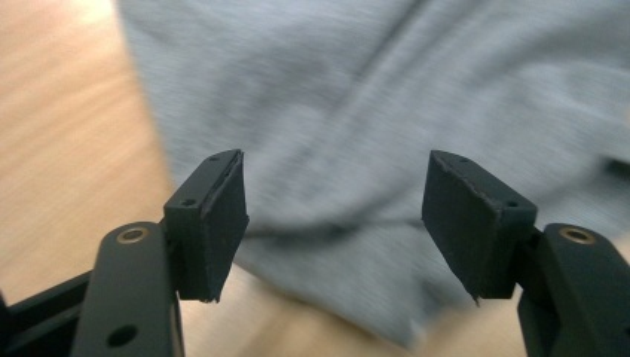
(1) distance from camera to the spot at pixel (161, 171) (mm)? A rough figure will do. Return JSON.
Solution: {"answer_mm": 153}
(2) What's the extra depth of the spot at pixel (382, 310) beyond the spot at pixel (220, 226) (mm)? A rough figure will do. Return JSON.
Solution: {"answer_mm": 50}
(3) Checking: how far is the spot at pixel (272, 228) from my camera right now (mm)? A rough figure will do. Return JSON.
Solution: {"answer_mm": 143}
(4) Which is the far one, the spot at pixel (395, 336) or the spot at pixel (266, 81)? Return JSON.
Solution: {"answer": "spot at pixel (266, 81)"}
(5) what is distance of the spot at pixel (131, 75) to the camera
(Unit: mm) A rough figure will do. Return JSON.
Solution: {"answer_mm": 175}
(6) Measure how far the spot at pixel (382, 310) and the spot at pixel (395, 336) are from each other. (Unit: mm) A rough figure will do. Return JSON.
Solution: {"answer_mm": 11}
